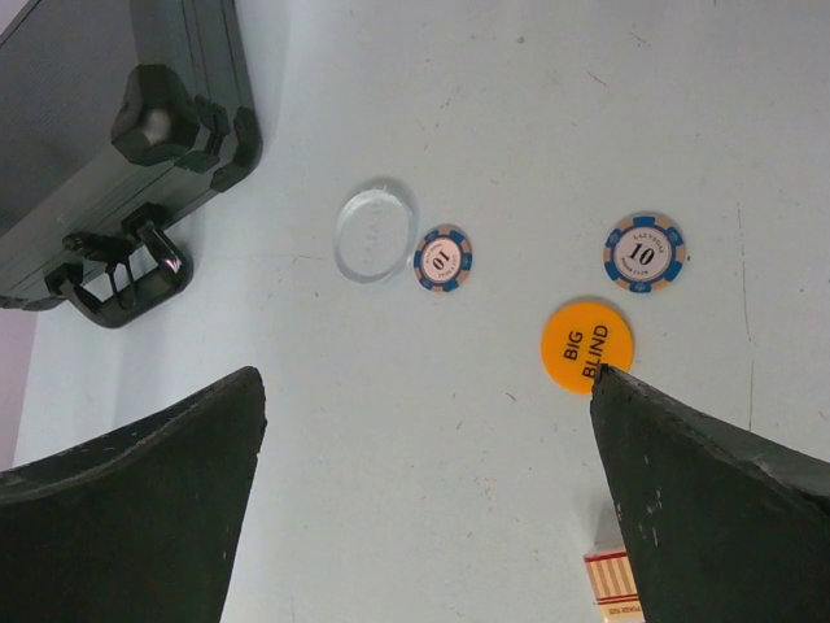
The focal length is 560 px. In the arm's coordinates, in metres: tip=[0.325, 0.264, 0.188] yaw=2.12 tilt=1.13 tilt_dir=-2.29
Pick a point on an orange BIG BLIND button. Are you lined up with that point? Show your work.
Orange BIG BLIND button: pixel (586, 334)
Going straight down, the gripper lands at: (602, 389)
Offset right in the picture ~ -0.006 m
Offset up in the picture ~ 0.030 m
Picture right, in the arm's axes = (cos(yaw), sin(yaw)) = (cos(2.12), sin(2.12)) = (-0.522, 0.853)
Picture up, in the arm's axes = (-sin(yaw), cos(yaw)) = (-0.853, -0.522)
Move = offset right * picture right + offset up * picture up = -0.006 * (-0.522, 0.853) + 0.030 * (-0.853, -0.522) = (-0.022, -0.021) m
Target = tip + move = (0.325, 0.264) + (-0.022, -0.021) = (0.303, 0.243) m
Distance to move = sqrt((-0.022)**2 + (-0.021)**2) = 0.030 m
Lined up (within 0.02 m)? 0.030 >= 0.02, so no
